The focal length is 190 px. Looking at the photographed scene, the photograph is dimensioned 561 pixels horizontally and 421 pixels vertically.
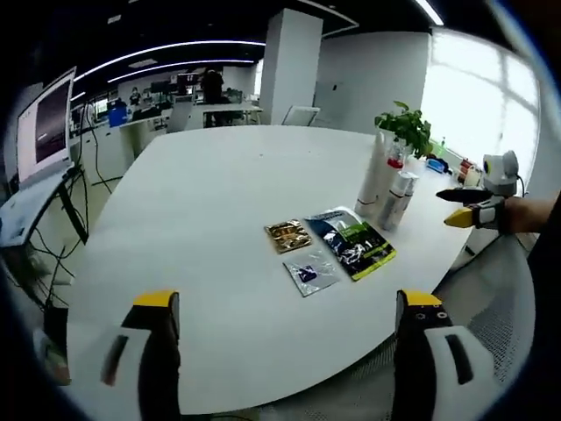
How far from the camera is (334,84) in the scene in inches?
111.04

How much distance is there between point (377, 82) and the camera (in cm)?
209.5

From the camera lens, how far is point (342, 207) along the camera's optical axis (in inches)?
15.55

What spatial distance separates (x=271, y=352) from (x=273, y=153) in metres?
0.599

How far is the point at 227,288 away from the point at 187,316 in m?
0.067

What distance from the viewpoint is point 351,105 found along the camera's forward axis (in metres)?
2.659

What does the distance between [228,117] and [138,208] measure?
3.298 m

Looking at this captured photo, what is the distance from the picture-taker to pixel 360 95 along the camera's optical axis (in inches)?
96.01

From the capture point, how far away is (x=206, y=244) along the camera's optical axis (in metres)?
0.272

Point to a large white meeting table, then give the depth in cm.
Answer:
[220,228], 30.7 cm

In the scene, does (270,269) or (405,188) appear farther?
(405,188)

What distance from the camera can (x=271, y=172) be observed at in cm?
50.7

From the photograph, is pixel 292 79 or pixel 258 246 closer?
pixel 258 246

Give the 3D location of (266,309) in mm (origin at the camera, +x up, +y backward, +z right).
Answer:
(-120, -200, -22)

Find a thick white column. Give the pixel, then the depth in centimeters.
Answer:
(290, 63), 221.7 centimeters

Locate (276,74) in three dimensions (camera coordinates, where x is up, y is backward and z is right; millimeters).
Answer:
(2040, -2267, -118)

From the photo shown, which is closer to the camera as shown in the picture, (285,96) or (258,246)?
(258,246)

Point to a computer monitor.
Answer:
(44, 127)

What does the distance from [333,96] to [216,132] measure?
2.969 meters

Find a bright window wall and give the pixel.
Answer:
[478, 96]

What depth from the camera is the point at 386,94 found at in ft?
6.735
